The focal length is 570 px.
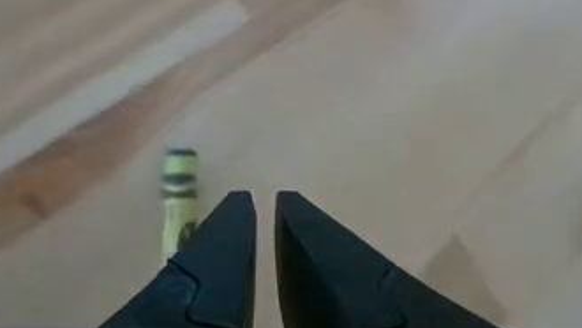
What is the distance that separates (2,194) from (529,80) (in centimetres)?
19.0

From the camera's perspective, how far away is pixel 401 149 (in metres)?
0.194

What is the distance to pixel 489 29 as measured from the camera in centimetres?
22.1

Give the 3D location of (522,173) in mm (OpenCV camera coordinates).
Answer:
(82, 3, 218)

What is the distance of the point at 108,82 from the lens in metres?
0.151

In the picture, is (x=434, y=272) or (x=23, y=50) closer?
(x=23, y=50)

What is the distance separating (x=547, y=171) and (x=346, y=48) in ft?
0.303

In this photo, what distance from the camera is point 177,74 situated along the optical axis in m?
0.161

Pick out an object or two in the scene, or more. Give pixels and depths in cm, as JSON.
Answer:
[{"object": "crayon", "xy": [175, 193], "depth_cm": 15.6}]

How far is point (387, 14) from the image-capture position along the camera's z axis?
0.654ft

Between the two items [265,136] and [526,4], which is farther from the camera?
[526,4]

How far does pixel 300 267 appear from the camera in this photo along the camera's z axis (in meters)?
0.080

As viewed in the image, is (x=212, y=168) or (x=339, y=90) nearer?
(x=212, y=168)

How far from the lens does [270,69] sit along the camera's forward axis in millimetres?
175

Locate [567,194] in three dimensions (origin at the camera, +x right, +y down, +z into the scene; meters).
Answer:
(0.101, 0.011, 0.227)

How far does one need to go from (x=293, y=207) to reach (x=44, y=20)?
93mm

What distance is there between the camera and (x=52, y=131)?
143 mm

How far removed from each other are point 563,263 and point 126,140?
163 millimetres
